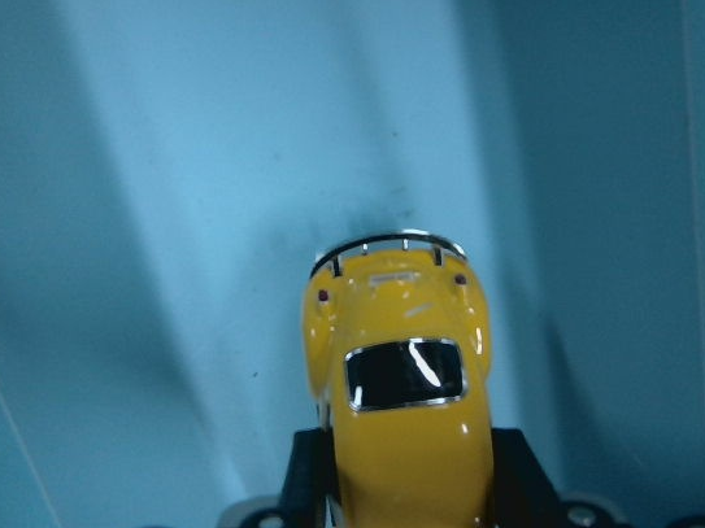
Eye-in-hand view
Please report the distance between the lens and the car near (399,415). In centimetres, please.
13.5
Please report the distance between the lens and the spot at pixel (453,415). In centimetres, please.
13.6
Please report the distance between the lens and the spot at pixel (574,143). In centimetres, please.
17.0
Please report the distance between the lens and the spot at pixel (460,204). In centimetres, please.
17.4
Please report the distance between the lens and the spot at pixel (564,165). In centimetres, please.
17.2
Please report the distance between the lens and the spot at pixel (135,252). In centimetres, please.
17.5
